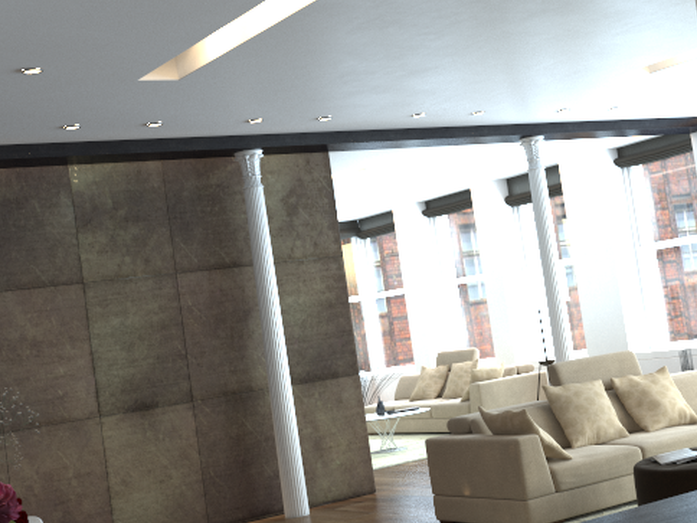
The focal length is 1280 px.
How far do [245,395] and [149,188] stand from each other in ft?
5.93

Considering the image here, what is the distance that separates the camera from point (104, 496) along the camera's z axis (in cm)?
952

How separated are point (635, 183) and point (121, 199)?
677 centimetres

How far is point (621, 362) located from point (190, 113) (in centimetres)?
354

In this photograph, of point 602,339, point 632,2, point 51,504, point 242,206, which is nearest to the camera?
point 632,2

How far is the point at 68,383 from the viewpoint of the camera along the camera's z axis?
9.48 meters

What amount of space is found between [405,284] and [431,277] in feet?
1.31

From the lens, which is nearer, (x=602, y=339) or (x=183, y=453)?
(x=183, y=453)

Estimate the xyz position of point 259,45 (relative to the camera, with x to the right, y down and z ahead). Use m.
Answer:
(-0.49, -1.19, 7.03)

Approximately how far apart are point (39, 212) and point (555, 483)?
4.29 meters

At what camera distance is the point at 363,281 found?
63.3 ft

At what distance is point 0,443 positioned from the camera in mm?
9183

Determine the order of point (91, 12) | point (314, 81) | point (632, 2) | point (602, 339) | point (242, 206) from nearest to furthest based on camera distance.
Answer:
point (91, 12) → point (632, 2) → point (314, 81) → point (242, 206) → point (602, 339)

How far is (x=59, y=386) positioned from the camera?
9.44 meters

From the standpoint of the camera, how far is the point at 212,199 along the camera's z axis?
1026 cm

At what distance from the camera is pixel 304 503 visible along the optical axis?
1002 cm

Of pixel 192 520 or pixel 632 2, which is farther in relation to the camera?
pixel 192 520

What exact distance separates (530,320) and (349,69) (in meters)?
8.66

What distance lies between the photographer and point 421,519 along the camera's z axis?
8.96m

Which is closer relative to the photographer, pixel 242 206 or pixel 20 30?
pixel 20 30

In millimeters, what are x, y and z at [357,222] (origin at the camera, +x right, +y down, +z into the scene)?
(144, -591, 19318)

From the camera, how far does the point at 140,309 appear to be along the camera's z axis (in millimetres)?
9835

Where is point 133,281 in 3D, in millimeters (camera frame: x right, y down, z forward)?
(-1644, 152, 9831)
